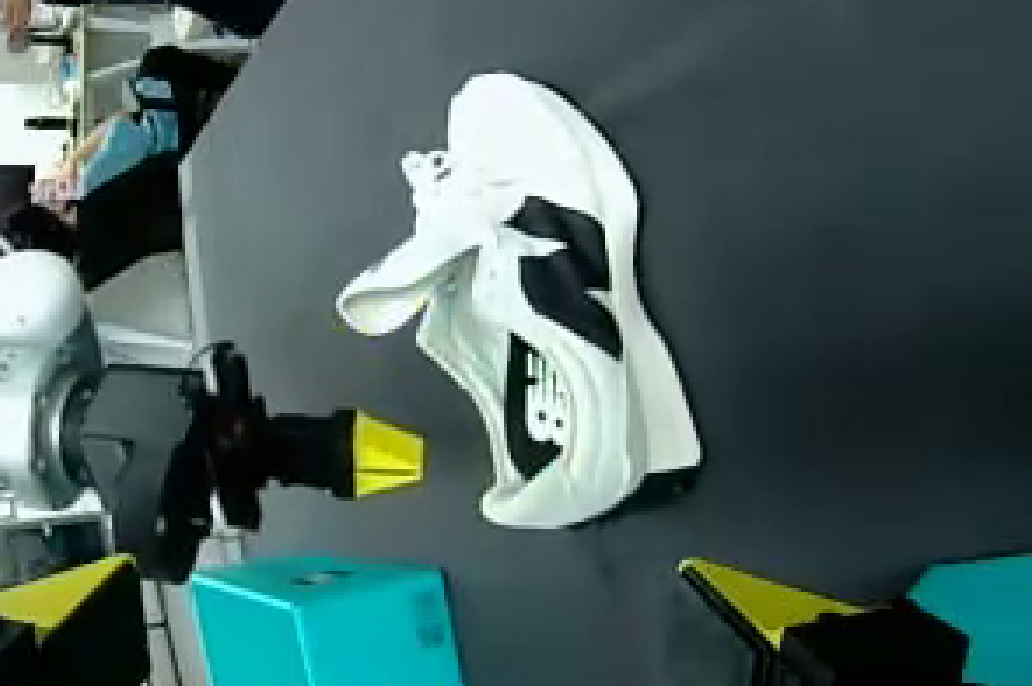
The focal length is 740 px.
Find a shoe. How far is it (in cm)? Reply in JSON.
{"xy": [512, 260], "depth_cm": 39.5}
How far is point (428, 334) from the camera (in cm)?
42.1
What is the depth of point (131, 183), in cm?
218.3
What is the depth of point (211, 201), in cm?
112.6
